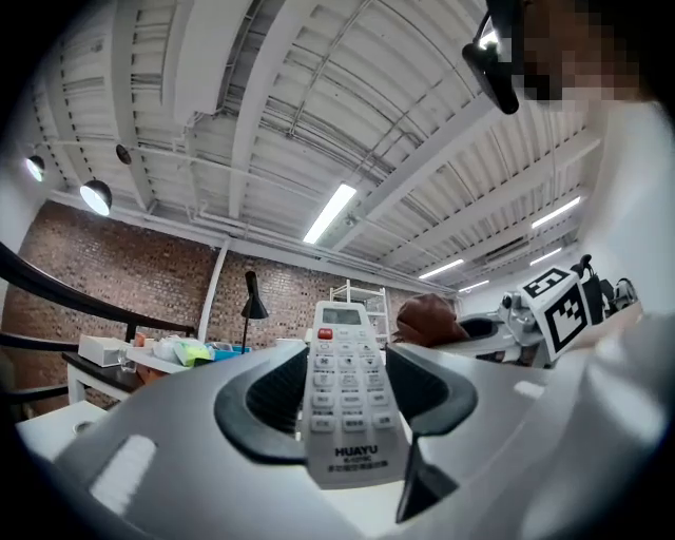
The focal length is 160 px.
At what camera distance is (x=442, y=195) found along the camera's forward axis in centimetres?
225.5

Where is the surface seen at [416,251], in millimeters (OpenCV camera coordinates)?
(1669, -335, 3412)

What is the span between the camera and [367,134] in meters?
1.529

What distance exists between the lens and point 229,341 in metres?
2.005

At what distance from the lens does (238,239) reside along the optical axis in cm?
265.9

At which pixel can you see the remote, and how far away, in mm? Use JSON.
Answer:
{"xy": [343, 392], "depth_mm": 75}

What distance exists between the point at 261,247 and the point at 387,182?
2.460 m

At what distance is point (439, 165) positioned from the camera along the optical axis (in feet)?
5.042

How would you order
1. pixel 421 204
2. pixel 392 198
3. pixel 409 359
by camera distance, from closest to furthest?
pixel 409 359 → pixel 392 198 → pixel 421 204

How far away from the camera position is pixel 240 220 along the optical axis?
2.535 m

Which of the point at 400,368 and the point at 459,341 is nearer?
the point at 400,368

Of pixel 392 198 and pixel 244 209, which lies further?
pixel 244 209

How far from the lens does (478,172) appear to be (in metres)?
1.770

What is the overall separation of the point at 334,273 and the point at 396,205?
1900 mm

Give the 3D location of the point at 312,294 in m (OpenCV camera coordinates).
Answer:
(-0.576, 0.560, 3.087)

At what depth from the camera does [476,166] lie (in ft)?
5.535

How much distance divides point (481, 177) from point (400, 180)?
146.4cm

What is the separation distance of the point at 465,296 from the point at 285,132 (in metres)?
6.973
